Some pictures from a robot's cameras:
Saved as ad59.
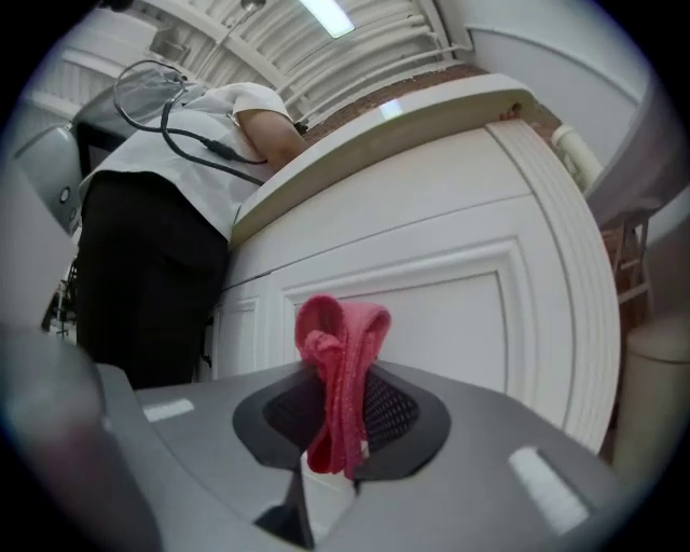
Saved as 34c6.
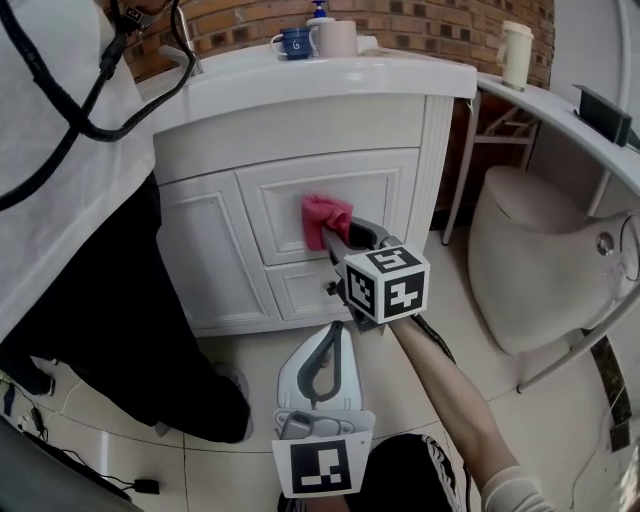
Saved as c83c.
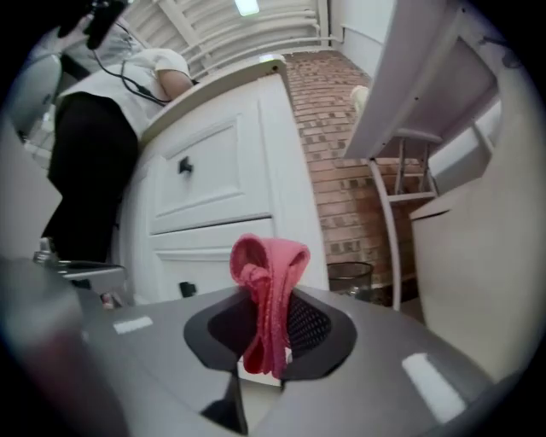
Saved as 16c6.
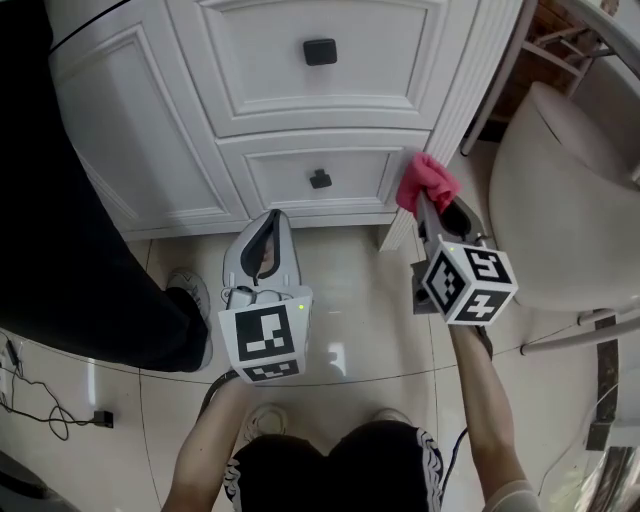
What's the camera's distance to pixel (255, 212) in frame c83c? about 0.159 m
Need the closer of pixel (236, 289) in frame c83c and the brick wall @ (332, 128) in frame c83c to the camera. pixel (236, 289) in frame c83c
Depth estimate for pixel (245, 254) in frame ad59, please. about 0.286 m
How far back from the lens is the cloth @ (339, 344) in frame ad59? about 0.083 m
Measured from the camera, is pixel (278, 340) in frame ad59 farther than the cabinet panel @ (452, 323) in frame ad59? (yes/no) yes
